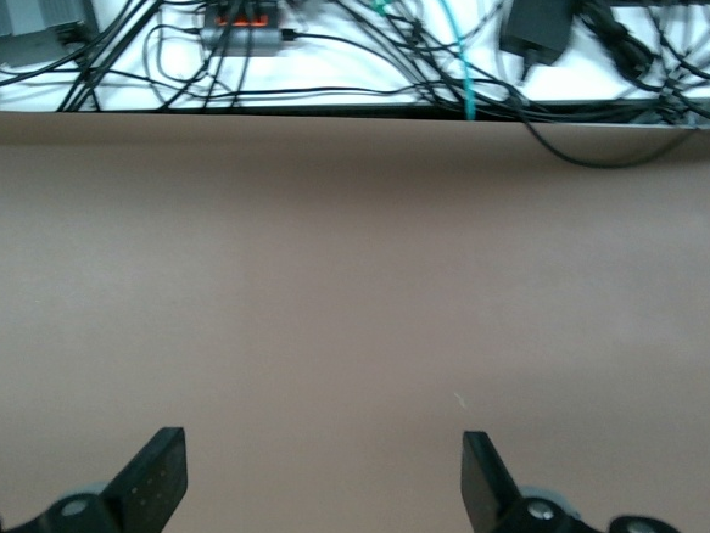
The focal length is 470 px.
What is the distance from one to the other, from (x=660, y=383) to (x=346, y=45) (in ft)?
1.943

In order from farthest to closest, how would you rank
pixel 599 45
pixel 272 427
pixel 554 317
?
pixel 599 45
pixel 554 317
pixel 272 427

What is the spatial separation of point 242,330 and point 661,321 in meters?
0.531

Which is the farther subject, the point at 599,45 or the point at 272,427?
the point at 599,45

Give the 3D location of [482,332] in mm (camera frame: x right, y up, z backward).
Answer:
(158, -82, -581)

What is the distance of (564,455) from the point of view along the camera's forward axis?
571mm

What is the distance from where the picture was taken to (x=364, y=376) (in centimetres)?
56.5

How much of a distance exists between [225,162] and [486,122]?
0.337 m

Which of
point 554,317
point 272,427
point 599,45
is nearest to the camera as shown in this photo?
point 272,427

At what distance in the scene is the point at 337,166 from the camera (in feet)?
1.941

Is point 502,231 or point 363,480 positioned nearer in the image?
point 363,480

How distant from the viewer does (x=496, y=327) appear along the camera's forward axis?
22.97 inches

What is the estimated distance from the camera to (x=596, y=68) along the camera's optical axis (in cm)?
63.0

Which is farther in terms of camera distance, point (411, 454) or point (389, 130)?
point (389, 130)

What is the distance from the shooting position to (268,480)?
54.3 cm

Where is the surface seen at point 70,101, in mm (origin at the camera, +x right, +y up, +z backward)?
(-348, 202, -574)

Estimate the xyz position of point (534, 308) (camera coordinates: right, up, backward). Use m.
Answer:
(0.225, -0.053, -0.590)

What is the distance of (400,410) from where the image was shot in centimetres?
56.3

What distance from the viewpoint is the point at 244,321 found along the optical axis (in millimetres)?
562

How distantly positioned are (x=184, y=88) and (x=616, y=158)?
56.7 cm

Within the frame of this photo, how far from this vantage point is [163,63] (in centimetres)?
58.7

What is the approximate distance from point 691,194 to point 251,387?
62.5cm

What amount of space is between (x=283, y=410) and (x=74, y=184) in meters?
0.369
